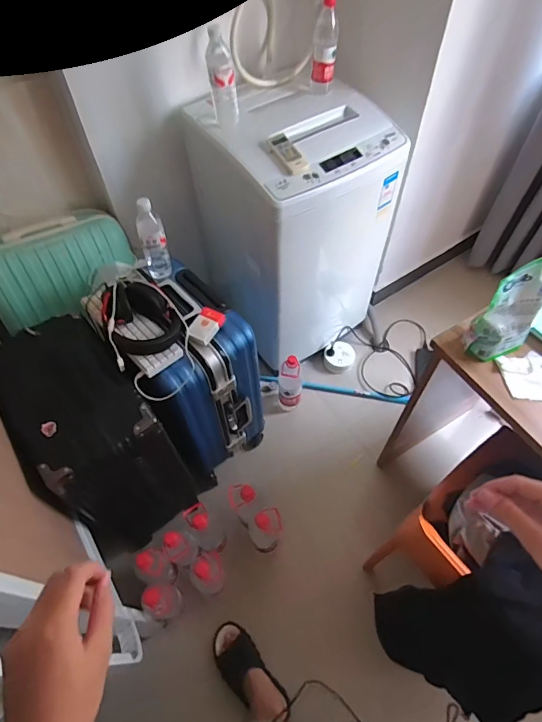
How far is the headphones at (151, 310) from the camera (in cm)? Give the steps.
Opposite edges: (102, 320), (181, 320)
True size ~ 19.0 cm
Size in pixels = 181 - 102 = 79 px
Focal length ~ 440 px
Distance from the camera = focal length * true size / size in pixels = 440 * 19.0 / 79 = 105.8 cm
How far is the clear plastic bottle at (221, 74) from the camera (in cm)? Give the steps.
Opposite edges: (213, 22), (230, 126)
True size ~ 26.9 cm
Size in pixels = sqrt((230 - 213)**2 + (126 - 22)**2) = 105 px
Distance from the camera = focal length * true size / size in pixels = 440 * 26.9 / 105 = 112.7 cm
